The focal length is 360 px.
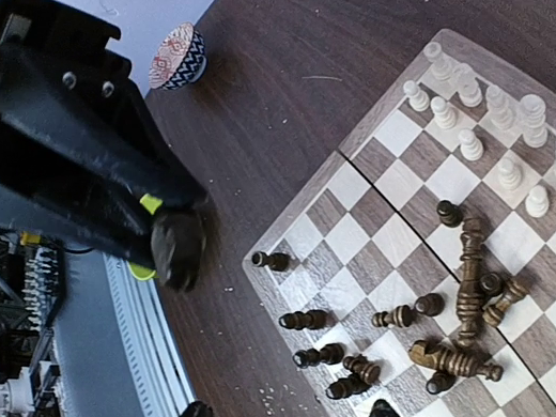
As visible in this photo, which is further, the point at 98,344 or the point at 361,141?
the point at 98,344

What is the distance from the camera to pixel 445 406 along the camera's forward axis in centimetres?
19.7

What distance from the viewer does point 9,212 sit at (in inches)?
3.95

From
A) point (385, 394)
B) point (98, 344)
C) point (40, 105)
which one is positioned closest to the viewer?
point (40, 105)

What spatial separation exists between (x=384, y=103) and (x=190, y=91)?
14.19 inches

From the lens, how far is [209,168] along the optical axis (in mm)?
463

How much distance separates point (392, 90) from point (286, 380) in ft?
0.901

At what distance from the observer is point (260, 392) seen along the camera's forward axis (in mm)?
330

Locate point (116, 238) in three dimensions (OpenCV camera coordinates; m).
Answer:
(-0.051, 0.009, 0.107)

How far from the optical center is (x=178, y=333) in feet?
1.425

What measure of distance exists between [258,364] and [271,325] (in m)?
0.044

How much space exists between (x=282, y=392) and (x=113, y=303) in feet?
1.243

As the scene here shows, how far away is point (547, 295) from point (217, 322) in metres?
0.327

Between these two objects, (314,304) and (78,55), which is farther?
(314,304)

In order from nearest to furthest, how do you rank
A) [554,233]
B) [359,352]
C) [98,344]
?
[554,233] < [359,352] < [98,344]

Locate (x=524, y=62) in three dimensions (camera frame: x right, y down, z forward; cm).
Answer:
(19.7, -12.0, 23.0)

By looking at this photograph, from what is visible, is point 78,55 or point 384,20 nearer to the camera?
point 78,55

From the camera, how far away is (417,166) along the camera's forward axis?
25.3 centimetres

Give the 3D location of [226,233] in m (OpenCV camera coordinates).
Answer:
(-0.059, 0.029, 0.412)

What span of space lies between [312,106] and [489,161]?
0.654 ft

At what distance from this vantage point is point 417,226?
24.3 centimetres

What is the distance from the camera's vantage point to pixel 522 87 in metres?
0.209

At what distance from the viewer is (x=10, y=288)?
115.91 inches
